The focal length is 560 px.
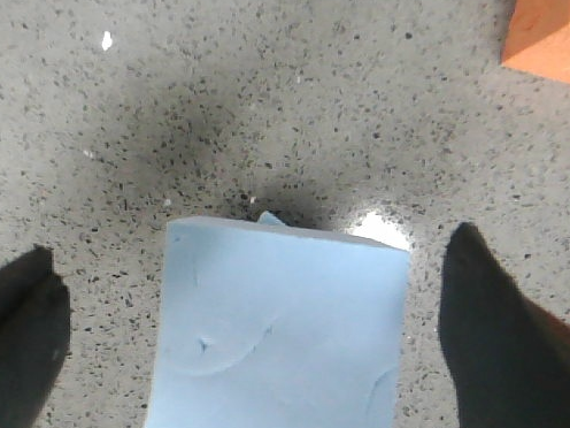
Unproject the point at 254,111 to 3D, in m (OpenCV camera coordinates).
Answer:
(-0.014, -0.047, 0.252)

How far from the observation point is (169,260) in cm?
13.3

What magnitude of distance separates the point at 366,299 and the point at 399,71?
5.89 inches

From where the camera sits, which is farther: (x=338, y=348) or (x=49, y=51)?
(x=49, y=51)

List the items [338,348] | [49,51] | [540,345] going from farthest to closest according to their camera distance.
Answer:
[49,51], [338,348], [540,345]

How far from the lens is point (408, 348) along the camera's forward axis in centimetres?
25.4

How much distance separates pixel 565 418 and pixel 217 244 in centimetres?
8.0

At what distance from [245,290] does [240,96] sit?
139 mm

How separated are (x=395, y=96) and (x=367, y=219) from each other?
0.187 feet

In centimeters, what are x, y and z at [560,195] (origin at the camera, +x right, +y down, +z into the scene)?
(12.2, -0.9, 25.5)

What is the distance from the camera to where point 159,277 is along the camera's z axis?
0.25 meters

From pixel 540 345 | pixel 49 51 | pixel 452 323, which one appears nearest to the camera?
pixel 540 345

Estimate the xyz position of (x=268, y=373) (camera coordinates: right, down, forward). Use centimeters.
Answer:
(-0.4, 3.7, 13.3)

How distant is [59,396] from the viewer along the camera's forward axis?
0.823 ft

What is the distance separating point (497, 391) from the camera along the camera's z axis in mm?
90

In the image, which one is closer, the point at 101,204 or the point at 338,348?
the point at 338,348

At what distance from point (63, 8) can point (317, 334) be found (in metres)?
0.20

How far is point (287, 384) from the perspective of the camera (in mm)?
134

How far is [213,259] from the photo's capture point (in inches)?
5.25

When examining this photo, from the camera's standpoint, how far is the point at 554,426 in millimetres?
76

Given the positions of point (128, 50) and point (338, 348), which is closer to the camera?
point (338, 348)

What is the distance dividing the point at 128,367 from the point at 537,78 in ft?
0.73

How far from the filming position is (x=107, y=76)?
0.25 meters
